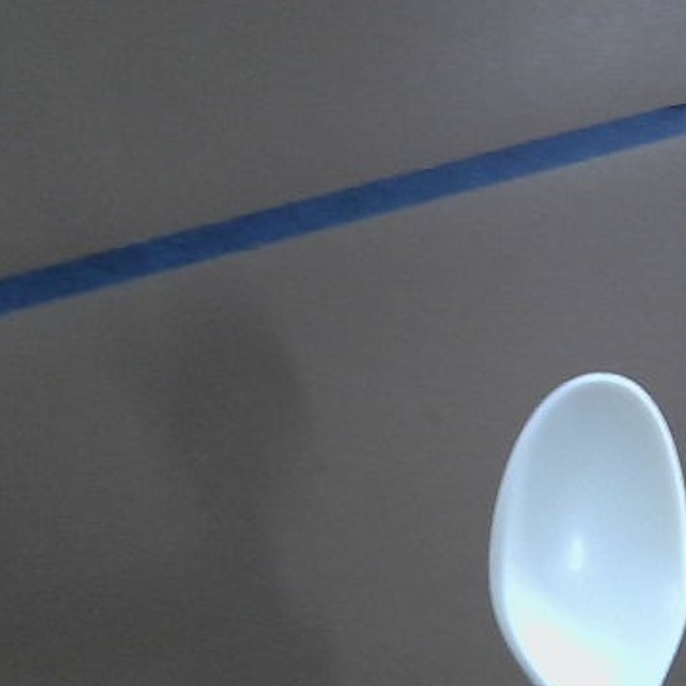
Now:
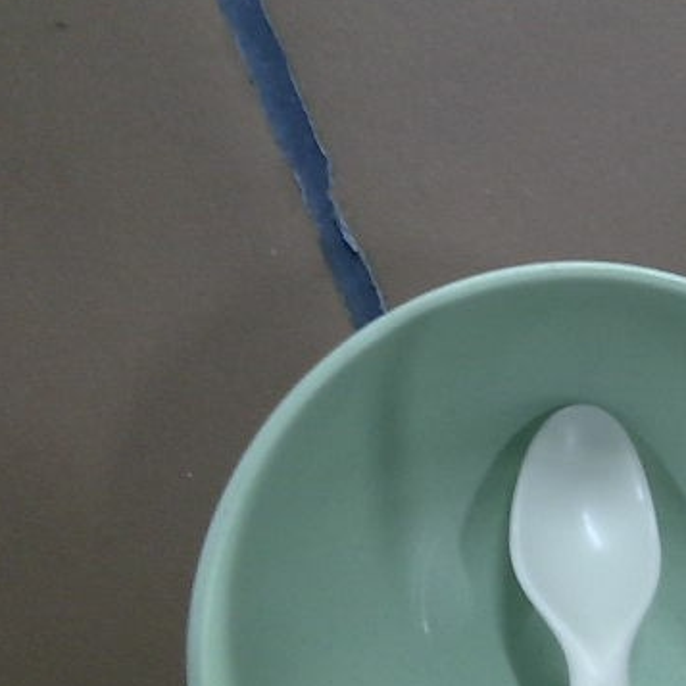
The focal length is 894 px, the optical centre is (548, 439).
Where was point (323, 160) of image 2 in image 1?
out of view
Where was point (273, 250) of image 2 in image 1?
out of view
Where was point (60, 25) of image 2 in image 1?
out of view
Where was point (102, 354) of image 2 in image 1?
out of view
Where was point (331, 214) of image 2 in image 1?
out of view
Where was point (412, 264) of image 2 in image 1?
out of view
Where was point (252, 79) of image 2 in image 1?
out of view
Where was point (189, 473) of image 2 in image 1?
out of view
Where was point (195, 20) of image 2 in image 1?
out of view
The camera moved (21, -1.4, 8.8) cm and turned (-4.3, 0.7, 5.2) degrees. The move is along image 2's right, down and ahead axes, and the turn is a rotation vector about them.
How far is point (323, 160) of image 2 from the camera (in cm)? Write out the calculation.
In image 1: out of view, so can't triangulate
Estimated depth ≈ 20.2 cm
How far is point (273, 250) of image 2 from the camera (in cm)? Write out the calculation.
In image 1: out of view, so can't triangulate
Estimated depth ≈ 20.0 cm
